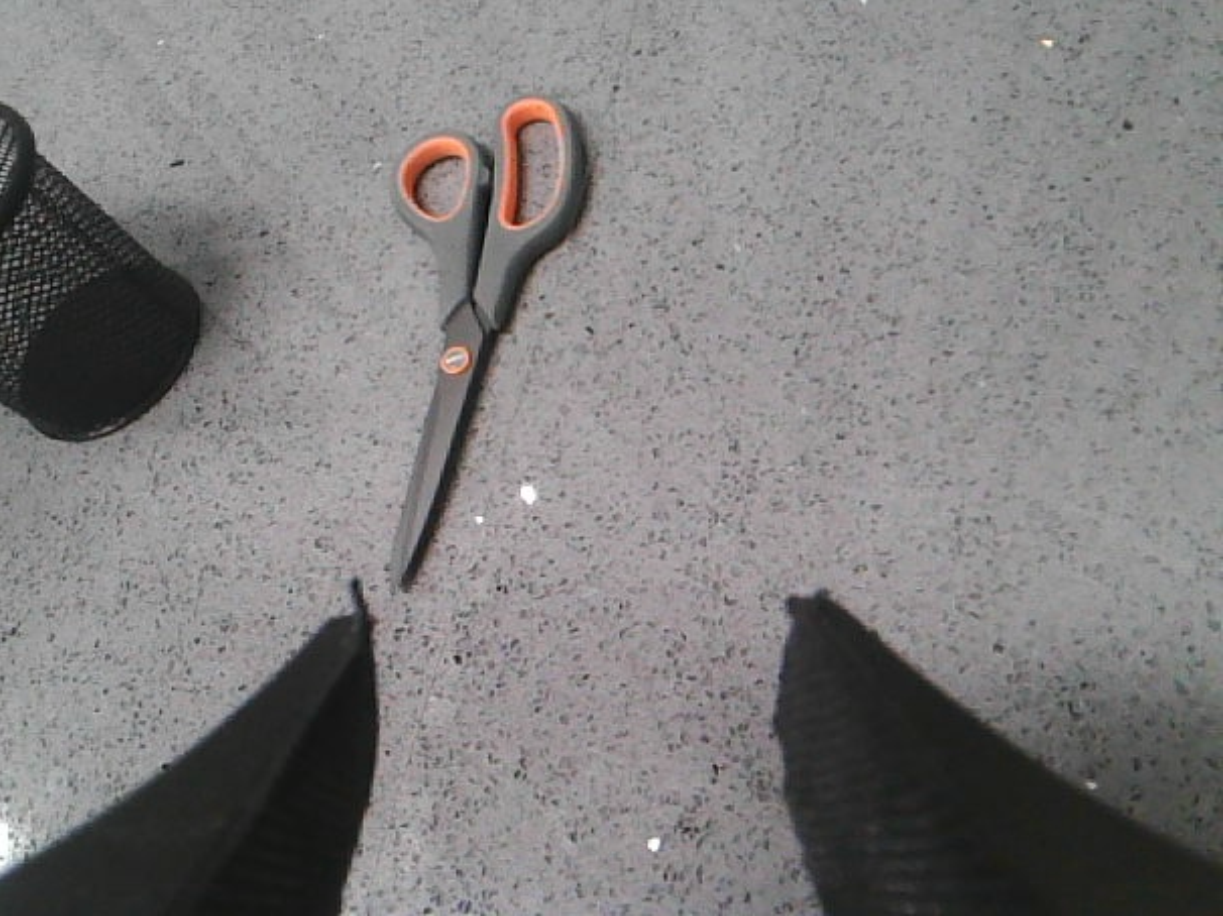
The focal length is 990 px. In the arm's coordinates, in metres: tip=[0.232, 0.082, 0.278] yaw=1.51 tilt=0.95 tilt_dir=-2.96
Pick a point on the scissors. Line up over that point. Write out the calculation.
Scissors: pixel (485, 245)
Where the gripper would land: (802, 855)
Gap right in the image ~ -0.081 m
Gap up in the image ~ 0.206 m
Image right, in the arm's axes = (cos(yaw), sin(yaw)) = (cos(1.51), sin(1.51)) = (0.061, 0.998)
Image up, in the arm's axes = (-sin(yaw), cos(yaw)) = (-0.998, 0.061)
Move = gap right * image right + gap up * image up = -0.081 * (0.061, 0.998) + 0.206 * (-0.998, 0.061) = (-0.211, -0.068) m
Goal = tip + move = (0.232, 0.082) + (-0.211, -0.068) = (0.021, 0.014) m
Distance to move = sqrt((-0.211)**2 + (-0.068)**2) = 0.222 m
Lined up before the move (within 0.02 m)? 0.222 >= 0.02, so no
